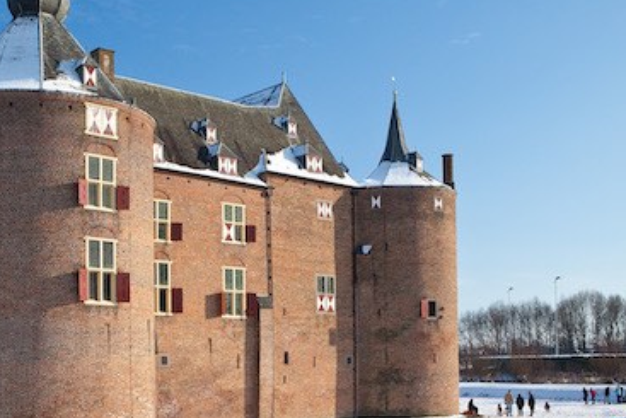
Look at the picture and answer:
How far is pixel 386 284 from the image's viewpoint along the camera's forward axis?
3913cm

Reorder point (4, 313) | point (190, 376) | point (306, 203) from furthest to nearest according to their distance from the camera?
point (306, 203) > point (190, 376) > point (4, 313)

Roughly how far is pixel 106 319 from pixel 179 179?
7.84 metres

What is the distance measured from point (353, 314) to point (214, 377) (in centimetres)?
842

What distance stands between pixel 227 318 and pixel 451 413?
1178 centimetres

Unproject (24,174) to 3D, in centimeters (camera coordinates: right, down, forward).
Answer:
(-812, -96, 2529)

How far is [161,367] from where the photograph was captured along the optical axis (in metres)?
31.0

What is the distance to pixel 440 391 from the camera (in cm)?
3905

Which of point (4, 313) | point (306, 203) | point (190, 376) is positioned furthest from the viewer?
point (306, 203)

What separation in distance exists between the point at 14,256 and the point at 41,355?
2.85 metres

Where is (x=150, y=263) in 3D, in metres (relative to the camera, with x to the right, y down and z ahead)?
(-5.07, 1.71, 28.31)

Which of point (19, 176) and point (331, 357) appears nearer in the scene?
point (19, 176)

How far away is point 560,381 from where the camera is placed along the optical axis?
73498 millimetres

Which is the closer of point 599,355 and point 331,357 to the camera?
point 331,357

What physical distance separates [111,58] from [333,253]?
40.2 ft

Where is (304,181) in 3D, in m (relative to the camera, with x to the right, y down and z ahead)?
(-0.36, -1.12, 37.54)

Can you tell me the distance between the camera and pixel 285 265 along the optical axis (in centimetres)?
3594

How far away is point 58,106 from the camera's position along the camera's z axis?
25.7m

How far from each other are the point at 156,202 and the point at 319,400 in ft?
36.8

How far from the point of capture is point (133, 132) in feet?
91.0

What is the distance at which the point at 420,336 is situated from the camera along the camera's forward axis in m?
38.9

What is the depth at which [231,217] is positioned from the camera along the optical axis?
3403 cm

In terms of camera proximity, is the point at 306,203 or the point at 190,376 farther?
the point at 306,203
